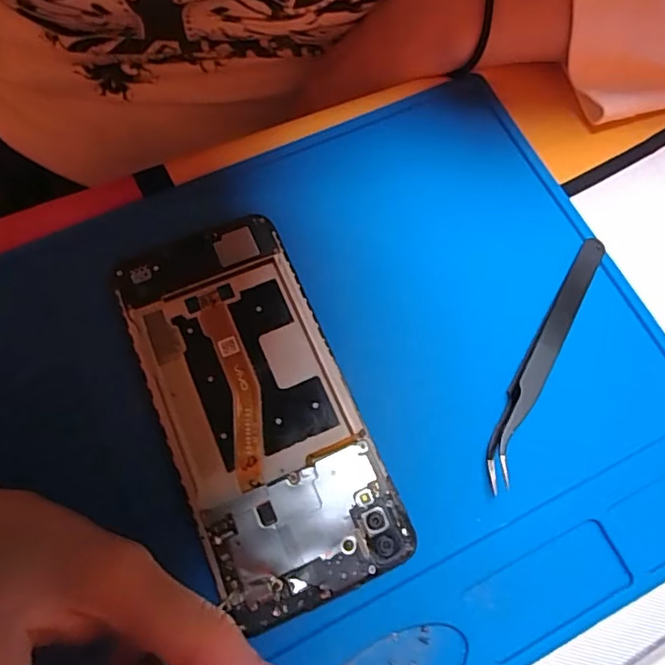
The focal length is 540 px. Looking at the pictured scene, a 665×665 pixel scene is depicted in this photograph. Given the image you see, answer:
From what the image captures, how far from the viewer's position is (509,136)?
0.848ft

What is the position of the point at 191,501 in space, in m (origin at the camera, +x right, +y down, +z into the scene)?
(-0.051, 0.061, 0.197)

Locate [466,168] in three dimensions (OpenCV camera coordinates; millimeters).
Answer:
(63, -78, 259)

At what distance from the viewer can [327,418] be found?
0.211 metres

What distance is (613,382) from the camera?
22.7 cm

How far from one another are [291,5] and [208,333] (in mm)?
167

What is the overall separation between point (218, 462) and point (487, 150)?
7.35 inches

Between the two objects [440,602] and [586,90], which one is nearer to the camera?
[440,602]

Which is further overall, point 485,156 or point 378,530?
point 485,156

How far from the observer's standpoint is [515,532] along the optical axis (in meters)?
0.204

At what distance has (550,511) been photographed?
207mm

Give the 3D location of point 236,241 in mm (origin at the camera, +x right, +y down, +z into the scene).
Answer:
(-40, -38, 229)

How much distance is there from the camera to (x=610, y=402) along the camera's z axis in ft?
0.736

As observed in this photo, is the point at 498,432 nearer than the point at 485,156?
Yes

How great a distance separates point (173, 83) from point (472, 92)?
0.186 metres

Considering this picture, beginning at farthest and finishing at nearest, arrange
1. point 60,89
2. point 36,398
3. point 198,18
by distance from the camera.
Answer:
point 60,89 → point 198,18 → point 36,398

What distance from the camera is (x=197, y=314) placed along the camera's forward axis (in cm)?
22.3

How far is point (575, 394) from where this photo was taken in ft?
0.740

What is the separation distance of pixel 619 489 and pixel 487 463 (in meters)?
0.052

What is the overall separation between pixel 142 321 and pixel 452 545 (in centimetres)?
14.8

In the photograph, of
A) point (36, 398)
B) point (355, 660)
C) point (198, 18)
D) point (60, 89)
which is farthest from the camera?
point (60, 89)

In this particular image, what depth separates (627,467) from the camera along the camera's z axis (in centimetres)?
21.4

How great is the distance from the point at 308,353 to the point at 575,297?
0.375 feet
